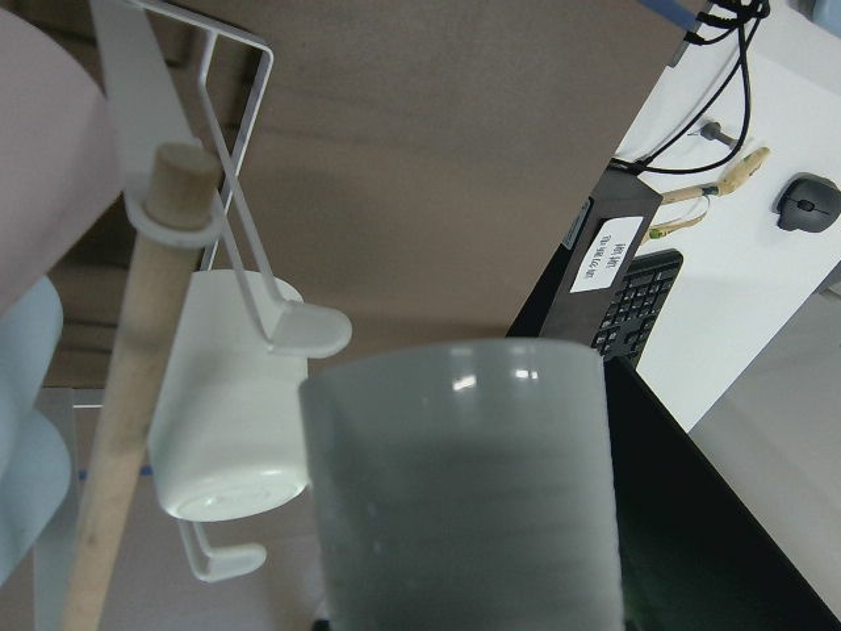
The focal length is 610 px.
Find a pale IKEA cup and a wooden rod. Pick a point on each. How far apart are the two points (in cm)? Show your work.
Pale IKEA cup: pixel (463, 472), depth ≈ 11.3 cm
Wooden rod: pixel (185, 176), depth ≈ 12.4 cm
Offset in the image plane ≈ 8.0 cm
Depth offset = 12.4 - 11.3 = 1.1 cm
Straight-line distance = √(offset in the image plane² + depth offset²) = √(8.0² + 1.1²) = 8.1 cm
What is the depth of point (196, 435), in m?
0.214
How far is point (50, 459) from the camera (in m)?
0.251
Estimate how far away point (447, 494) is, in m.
0.113
